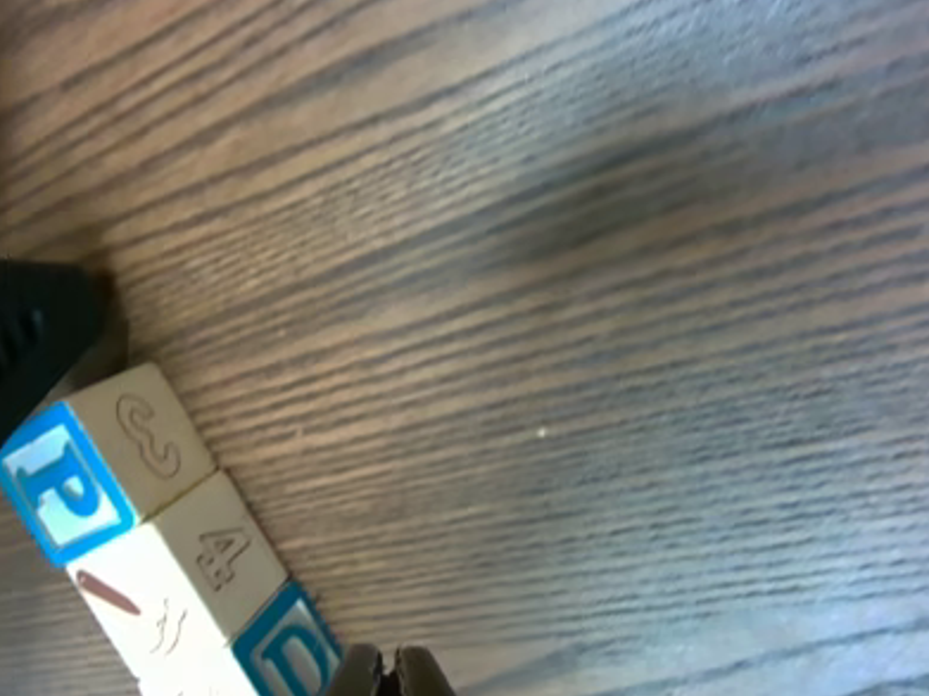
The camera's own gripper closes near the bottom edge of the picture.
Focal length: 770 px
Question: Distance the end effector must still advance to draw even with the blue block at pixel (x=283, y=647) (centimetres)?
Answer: 6.2

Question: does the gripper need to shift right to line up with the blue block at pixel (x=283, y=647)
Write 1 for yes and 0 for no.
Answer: 0

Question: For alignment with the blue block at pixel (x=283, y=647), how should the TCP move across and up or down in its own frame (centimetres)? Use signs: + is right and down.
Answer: (-2.3, 4.9)

